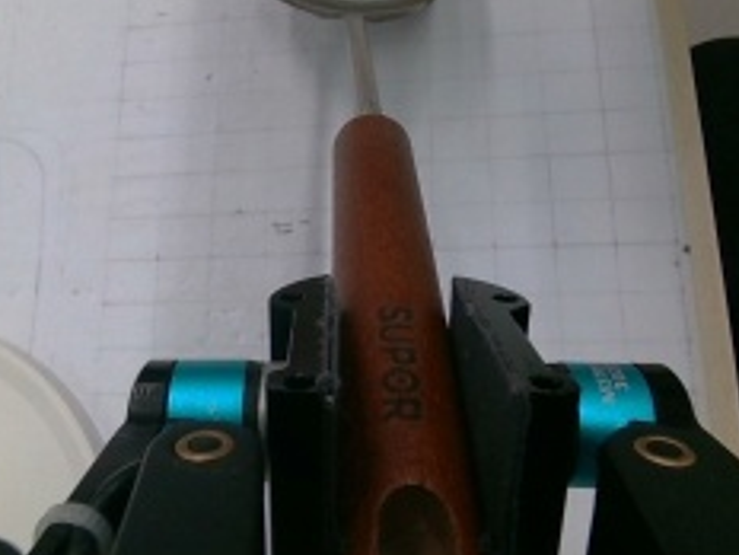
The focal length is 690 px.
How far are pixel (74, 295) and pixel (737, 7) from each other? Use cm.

Roughly 107.0 cm in a straight line.

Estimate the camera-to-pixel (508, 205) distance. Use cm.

28.9 cm, roughly.

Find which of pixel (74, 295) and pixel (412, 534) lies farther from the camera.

Looks like pixel (74, 295).

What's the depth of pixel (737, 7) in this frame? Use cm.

104.1 cm or so.

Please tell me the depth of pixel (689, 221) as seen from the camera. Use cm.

That's 28.3 cm.

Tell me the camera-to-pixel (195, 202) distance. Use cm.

It's 30.0 cm away.

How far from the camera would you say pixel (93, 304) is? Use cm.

Estimated at 29.2 cm.

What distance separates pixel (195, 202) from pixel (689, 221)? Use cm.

About 20.4 cm.

